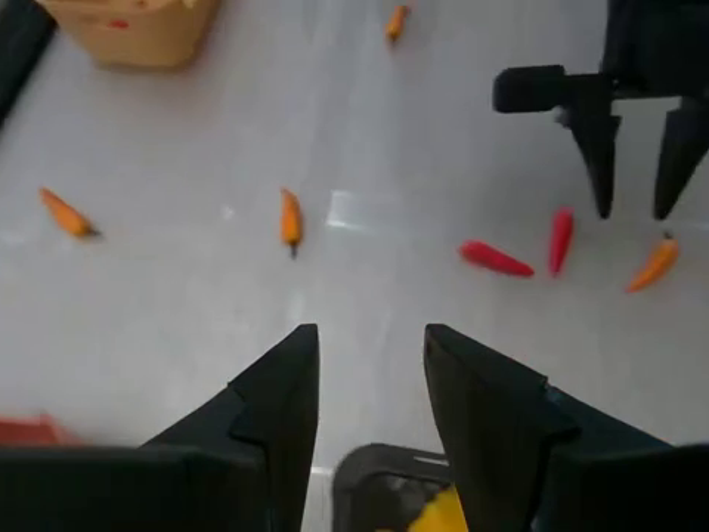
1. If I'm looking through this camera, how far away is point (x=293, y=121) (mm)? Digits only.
444
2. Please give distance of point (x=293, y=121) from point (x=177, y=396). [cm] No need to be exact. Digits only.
26
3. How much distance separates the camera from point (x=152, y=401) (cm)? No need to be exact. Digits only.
34
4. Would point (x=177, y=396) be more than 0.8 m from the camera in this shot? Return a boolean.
False
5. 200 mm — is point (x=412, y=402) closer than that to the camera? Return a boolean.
False
